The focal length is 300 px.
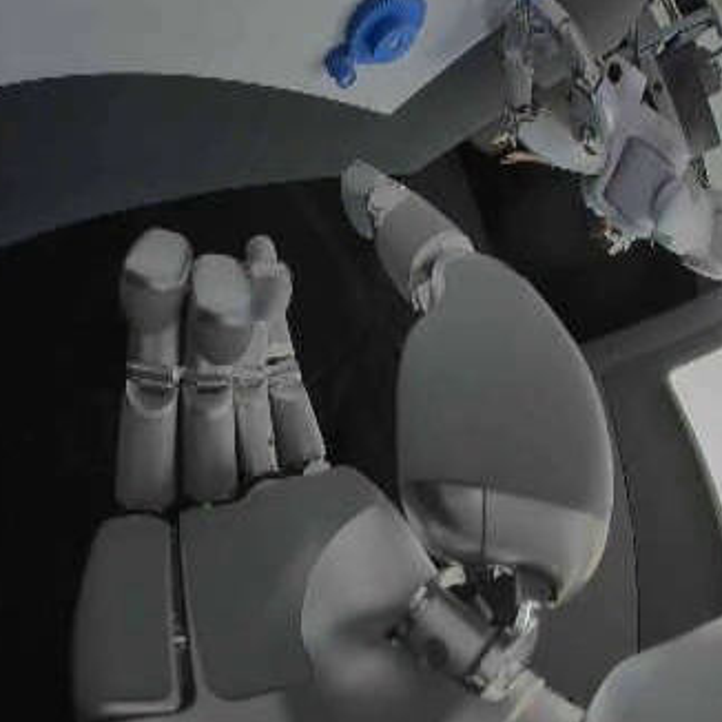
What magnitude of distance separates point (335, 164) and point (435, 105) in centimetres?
17.3

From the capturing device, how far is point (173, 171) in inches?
7.91

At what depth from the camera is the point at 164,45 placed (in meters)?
0.090

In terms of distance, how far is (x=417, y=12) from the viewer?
13.9 cm

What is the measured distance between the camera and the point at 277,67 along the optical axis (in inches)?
6.03

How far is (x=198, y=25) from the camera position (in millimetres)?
91

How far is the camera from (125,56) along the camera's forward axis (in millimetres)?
80

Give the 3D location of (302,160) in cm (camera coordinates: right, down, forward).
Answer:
(-7.4, -20.6, 34.4)

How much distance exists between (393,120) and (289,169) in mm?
160

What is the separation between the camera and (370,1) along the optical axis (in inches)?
4.92

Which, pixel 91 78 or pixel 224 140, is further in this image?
pixel 224 140

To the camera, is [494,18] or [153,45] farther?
[494,18]

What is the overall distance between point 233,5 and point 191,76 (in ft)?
0.161

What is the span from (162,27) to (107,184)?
13.0 cm

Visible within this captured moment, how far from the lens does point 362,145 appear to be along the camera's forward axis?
39.6cm

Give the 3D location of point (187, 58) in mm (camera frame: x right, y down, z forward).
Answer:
(-91, -126, 105)

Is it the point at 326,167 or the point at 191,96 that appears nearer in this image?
the point at 191,96

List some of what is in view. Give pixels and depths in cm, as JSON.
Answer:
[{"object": "gear", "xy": [382, 29], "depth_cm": 14.0}]
